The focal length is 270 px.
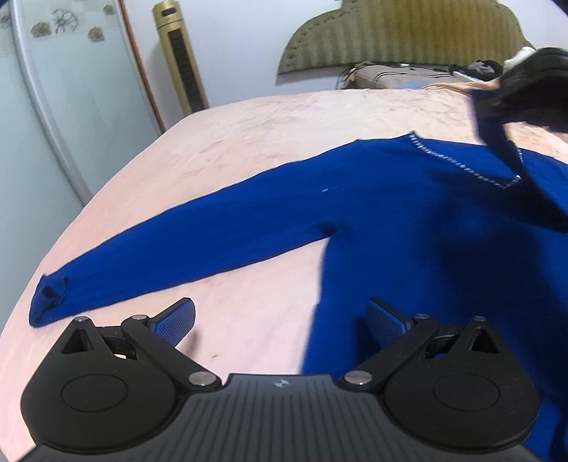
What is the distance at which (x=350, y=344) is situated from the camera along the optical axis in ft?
0.509

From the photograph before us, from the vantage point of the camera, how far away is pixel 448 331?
0.085 meters

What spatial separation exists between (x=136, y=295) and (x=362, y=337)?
19.6cm

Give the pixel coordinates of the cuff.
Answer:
[48,297]

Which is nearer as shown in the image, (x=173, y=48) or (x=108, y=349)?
(x=108, y=349)

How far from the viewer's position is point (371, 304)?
0.130 meters

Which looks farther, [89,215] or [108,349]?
[89,215]

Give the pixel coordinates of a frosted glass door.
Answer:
(53, 107)

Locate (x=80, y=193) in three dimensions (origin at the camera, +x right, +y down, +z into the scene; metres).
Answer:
(-0.722, -0.152, 0.748)

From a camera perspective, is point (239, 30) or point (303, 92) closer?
point (239, 30)

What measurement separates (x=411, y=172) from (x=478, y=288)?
0.165m

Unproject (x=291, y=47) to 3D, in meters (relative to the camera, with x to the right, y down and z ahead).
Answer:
(0.056, -0.957, 1.102)

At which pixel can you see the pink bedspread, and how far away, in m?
[249,135], 0.451 m

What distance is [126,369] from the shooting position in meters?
0.057

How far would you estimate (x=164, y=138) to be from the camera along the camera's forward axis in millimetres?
573

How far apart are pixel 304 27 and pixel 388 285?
1.376 metres

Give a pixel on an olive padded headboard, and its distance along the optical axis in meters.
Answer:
(408,36), 1.011 meters

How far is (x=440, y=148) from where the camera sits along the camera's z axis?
312 millimetres

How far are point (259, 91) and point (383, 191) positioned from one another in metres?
1.286

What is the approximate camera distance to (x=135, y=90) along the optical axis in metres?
1.116

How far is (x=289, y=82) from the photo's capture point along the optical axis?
4.123 ft

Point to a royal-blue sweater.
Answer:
(408, 213)
